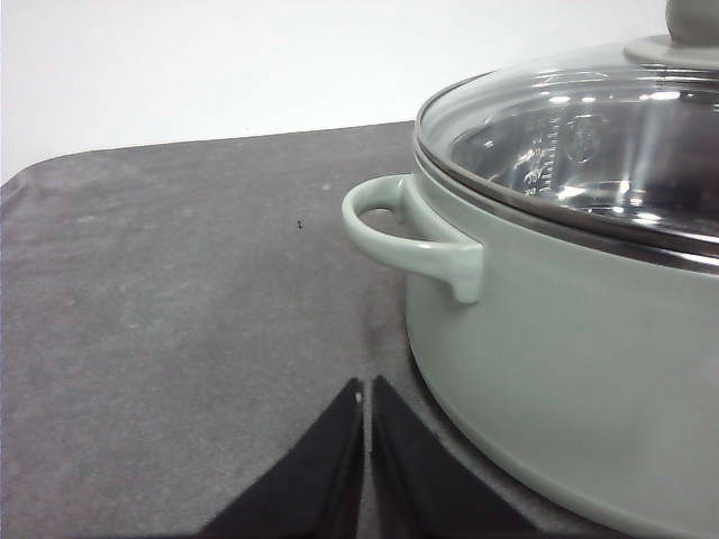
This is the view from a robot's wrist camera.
[request] Depth estimate for point (628, 495), please. In centimetres, please.
[reply] 18
[request] Depth estimate for point (42, 302), please. In centimetres, please.
[reply] 39
[request] Depth estimate for point (156, 131), please. In centimetres, please.
[reply] 69
[request] Depth estimate for point (561, 208), please. In centimetres, please.
[reply] 15
